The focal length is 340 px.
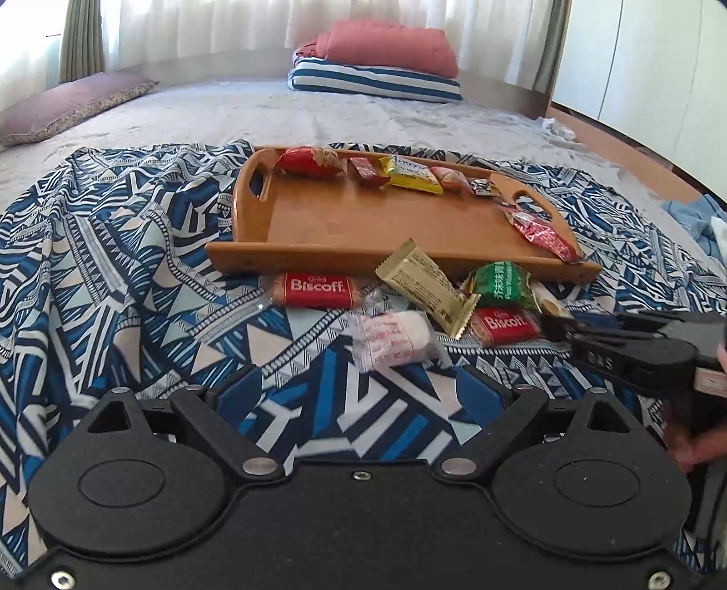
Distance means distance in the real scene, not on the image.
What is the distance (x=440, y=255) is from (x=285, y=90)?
1.002 meters

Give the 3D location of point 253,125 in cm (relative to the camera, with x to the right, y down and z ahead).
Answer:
(-22.0, -32.8, 61.0)

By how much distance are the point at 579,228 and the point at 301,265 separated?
402 millimetres

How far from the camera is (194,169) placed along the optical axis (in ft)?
1.281

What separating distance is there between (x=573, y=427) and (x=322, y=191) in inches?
13.51

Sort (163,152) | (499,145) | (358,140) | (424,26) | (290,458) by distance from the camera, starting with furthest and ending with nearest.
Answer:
(424,26) → (499,145) → (358,140) → (163,152) → (290,458)

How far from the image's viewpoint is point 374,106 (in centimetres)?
84.8

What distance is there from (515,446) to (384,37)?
1344 millimetres

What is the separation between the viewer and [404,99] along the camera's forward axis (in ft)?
3.530

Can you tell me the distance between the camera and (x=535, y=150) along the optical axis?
789 millimetres

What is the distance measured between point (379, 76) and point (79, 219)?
3.512ft

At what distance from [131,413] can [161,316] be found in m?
0.153

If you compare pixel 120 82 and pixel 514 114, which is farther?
pixel 514 114

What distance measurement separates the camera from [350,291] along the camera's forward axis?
9.64 inches

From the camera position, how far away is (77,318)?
186 mm

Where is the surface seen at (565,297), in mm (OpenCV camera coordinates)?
(198, 11, 289)

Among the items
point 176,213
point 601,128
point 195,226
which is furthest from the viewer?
point 601,128

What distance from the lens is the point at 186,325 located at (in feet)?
0.660

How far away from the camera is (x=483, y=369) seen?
0.689ft

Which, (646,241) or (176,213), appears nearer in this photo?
(176,213)

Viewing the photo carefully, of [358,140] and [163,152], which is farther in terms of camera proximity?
[358,140]

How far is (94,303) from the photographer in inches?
7.86

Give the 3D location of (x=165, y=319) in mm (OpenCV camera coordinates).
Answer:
(-132, 22, 201)
